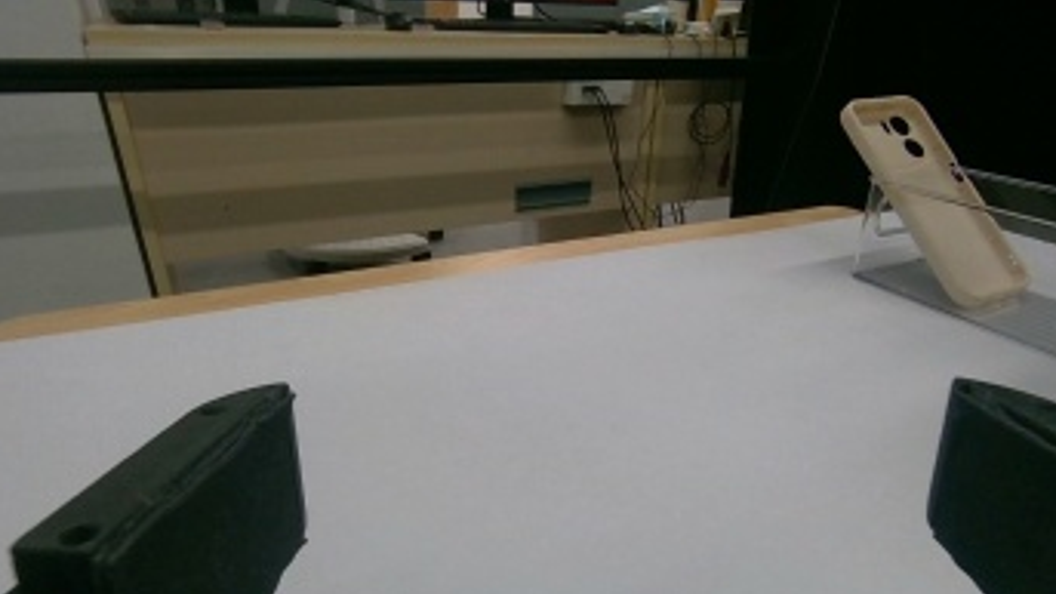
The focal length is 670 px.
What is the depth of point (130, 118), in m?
1.197
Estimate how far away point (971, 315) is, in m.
0.427
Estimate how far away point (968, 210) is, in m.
0.454
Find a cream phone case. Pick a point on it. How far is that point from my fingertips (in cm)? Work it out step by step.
Where the fingertips would meet: pixel (603, 410), depth ≈ 11.4 cm
Cream phone case: pixel (974, 260), depth ≈ 44.8 cm
Forward = object depth - fingertip depth = 44.8 - 11.4 = 33.4 cm
Right of the fingertips ≈ 27.9 cm
Down from the fingertips ≈ -7.9 cm
Total distance = √(forward² + right² + down²) = √(33.4² + 27.9² + (-7.9)²) = 44.2 cm
